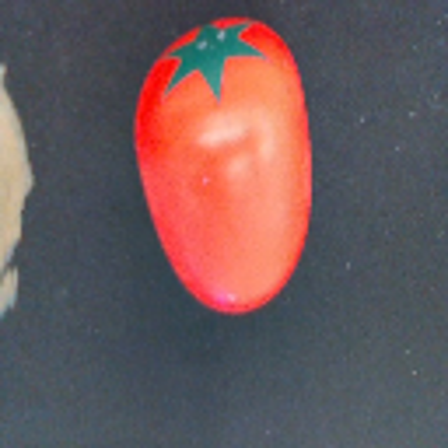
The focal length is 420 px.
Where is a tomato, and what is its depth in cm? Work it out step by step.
Position in the image: (222, 145)
Endpoints: (141, 166), (309, 166)
Apparent size = 309 − 141 = 168 px
Actual size ≈ 4.5 cm
Depth = focal length × actual size ÷ apparent size = 420 × 4.5 ÷ 168 = 11.2 cm
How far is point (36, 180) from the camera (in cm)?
15.9
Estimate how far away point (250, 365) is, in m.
0.194
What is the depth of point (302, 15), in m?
0.136
